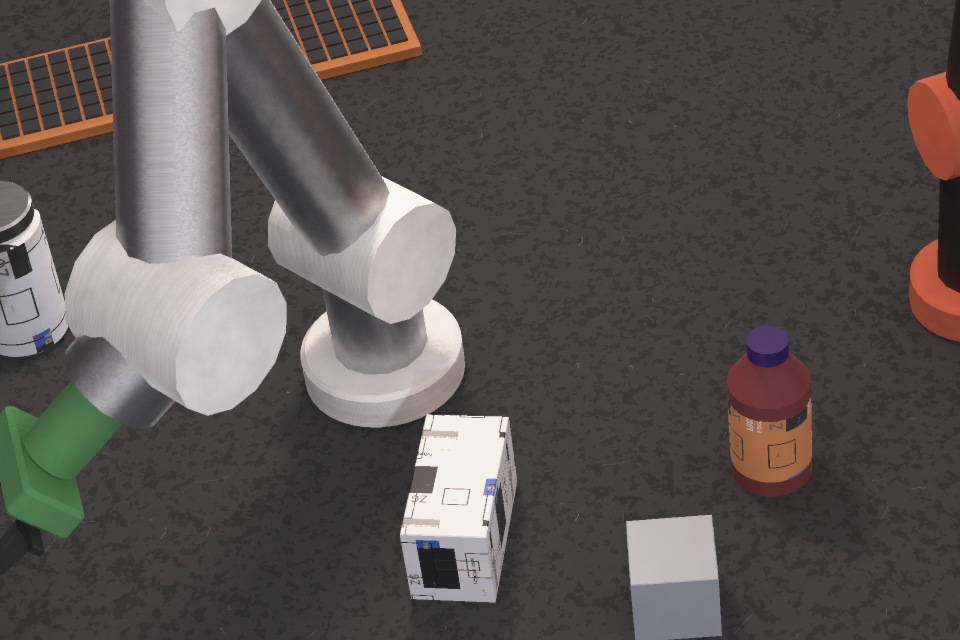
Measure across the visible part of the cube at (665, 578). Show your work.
Actual size ≈ 6.0 cm
Endpoints: (630, 581), (717, 575)
Size in pixels = √((717 - 630)² + (581 - 575)²) = 87 px
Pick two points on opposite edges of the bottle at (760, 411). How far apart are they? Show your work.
Actual size ≈ 5.9 cm
Endpoints: (728, 412), (810, 410)
Size in pixels = √((810 - 728)² + (412 - 410)²) = 82 px
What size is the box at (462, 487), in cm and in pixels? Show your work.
Actual size ≈ 13.8 cm
Endpoints: (442, 599), (475, 416)
Size in pixels = √((475 - 442)² + (599 - 416)²) = 186 px
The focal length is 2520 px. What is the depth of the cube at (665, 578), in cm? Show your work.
Distance from the camera = focal length × actual size / size in pixels = 2520 × 6.0 / 87 = 173.8 cm
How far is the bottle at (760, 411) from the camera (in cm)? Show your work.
Distance from the camera = focal length × actual size / size in pixels = 2520 × 5.9 / 82 = 181.3 cm
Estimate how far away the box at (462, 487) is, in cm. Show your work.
Distance from the camera = focal length × actual size / size in pixels = 2520 × 13.8 / 186 = 187.0 cm
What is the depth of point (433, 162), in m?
2.19
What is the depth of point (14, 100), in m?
2.30
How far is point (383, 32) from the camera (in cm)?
232.0
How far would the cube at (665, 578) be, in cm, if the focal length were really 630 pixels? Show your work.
Distance from the camera = focal length × actual size / size in pixels = 630 × 6.0 / 87 = 43.4 cm
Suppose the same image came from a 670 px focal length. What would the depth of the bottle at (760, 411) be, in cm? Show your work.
Distance from the camera = focal length × actual size / size in pixels = 670 × 5.9 / 82 = 48.2 cm
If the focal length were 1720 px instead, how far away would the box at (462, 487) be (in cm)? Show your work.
Distance from the camera = focal length × actual size / size in pixels = 1720 × 13.8 / 186 = 127.6 cm
